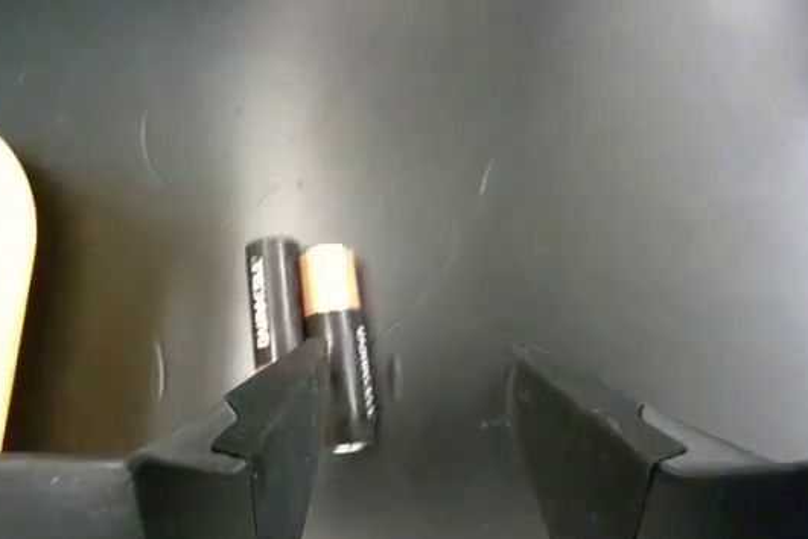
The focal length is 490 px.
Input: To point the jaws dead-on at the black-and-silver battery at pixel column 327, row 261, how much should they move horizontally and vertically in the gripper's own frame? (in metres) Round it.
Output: left: 0.02 meters, then up: 0.01 meters
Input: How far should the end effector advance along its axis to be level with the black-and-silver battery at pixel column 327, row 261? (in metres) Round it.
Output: 0.03 meters
